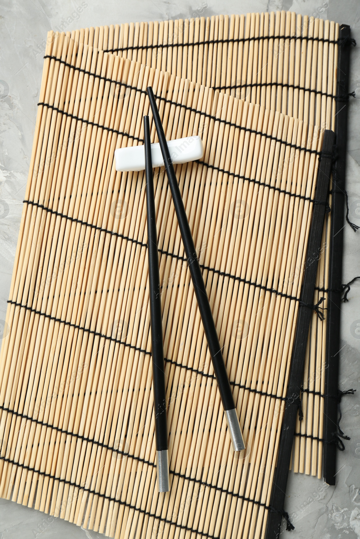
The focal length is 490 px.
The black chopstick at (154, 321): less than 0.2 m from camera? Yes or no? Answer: no
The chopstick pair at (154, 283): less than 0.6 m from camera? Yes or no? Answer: yes
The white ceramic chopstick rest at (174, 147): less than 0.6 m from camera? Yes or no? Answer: yes
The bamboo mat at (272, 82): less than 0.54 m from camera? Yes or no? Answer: yes
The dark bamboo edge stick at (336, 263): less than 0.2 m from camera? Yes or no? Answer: no
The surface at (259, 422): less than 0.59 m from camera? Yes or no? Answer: yes
